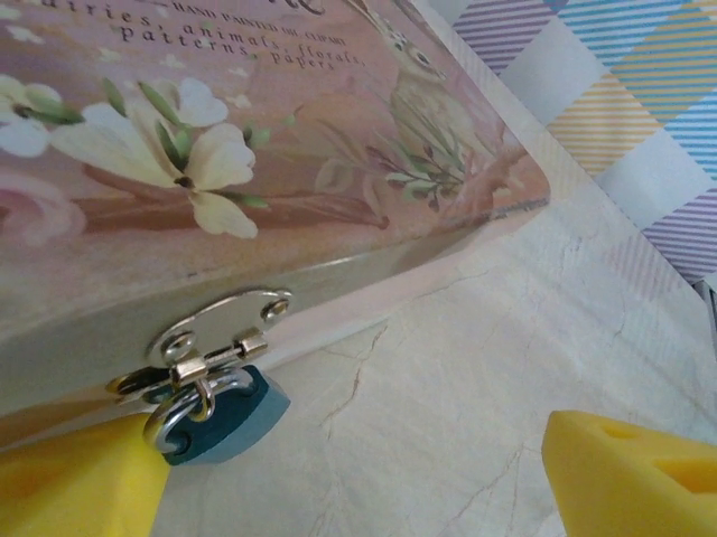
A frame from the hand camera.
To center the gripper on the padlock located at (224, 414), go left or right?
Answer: The answer is left.
